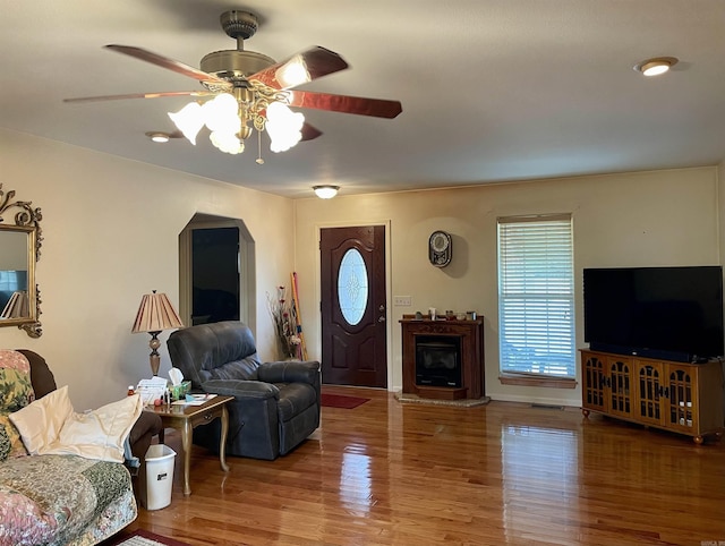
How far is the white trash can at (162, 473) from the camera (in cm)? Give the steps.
Edge pixels: (160, 443), (160, 509)
True size ≈ 39.1 cm
Size in pixels = 509 - 443 = 66 px
Focal length ≈ 520 px
Distance from the camera = focal length × true size / size in pixels = 520 × 39.1 / 66 = 308.1 cm
